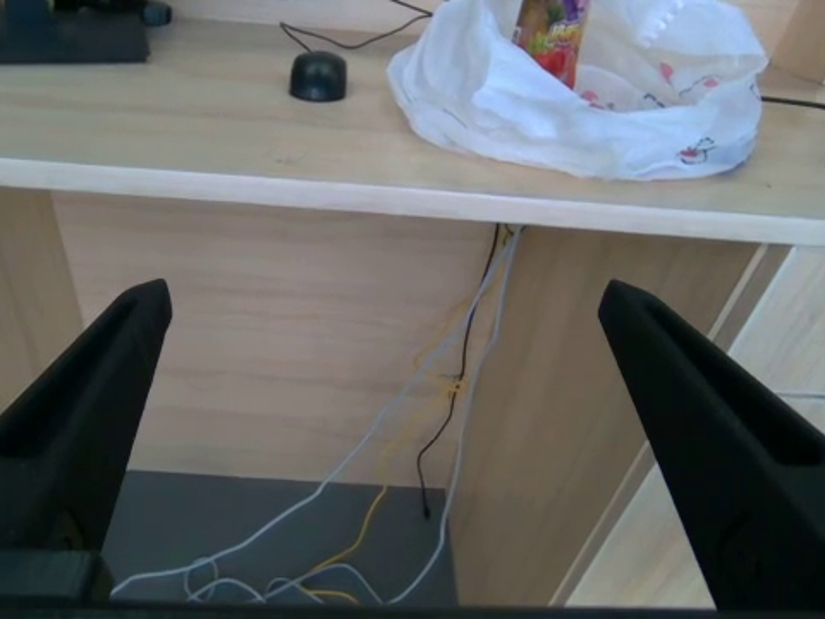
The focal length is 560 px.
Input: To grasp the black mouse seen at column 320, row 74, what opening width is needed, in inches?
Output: 1.9 in
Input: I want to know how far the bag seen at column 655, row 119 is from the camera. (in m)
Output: 0.328 m
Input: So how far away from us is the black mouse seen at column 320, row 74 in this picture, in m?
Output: 0.480 m
